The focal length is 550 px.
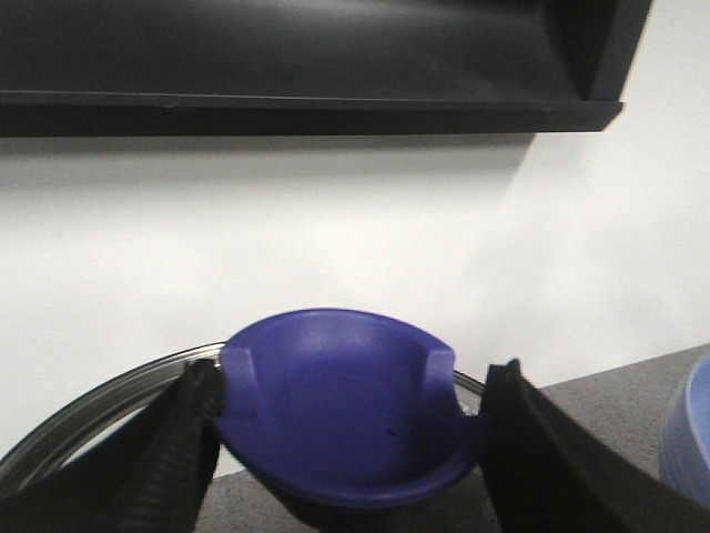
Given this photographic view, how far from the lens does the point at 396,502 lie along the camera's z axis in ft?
0.311

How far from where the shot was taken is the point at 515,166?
1.557 ft

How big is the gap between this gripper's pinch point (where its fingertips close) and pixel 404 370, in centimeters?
2.9

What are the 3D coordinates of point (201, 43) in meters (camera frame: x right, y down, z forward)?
(-0.079, -0.103, 0.283)

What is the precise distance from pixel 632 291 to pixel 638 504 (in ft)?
2.022

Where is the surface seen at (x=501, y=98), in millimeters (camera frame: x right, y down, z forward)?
(97, -97, 363)

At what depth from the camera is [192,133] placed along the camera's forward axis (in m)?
0.289

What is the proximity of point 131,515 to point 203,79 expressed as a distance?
25.0 centimetres

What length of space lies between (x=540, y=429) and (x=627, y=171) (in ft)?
1.696

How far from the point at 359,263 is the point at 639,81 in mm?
305

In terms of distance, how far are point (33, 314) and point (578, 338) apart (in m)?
0.525

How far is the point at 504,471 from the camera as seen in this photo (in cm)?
10.0

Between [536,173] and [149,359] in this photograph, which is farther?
[536,173]

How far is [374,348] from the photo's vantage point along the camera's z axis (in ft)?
0.485

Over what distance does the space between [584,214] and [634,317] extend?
187 mm

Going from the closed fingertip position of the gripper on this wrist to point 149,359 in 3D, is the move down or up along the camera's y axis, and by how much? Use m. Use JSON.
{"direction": "down", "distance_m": 0.049}

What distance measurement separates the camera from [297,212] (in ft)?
1.316

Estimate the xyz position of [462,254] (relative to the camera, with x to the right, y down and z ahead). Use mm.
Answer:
(95, 9, 487)

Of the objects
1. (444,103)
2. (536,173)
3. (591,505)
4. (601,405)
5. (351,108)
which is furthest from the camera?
(601,405)

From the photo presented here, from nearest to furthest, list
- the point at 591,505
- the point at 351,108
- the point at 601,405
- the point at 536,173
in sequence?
the point at 591,505, the point at 351,108, the point at 536,173, the point at 601,405

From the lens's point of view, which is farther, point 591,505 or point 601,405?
point 601,405

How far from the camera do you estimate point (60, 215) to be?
0.332 metres

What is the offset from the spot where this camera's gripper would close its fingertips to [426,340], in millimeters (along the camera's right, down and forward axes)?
(19, -8, 29)

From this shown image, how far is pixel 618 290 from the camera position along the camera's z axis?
0.606 metres

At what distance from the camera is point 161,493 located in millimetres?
80

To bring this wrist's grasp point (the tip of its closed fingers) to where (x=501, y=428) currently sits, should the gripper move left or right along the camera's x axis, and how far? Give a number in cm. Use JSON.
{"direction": "right", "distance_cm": 2.8}

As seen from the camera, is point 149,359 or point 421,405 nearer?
point 421,405
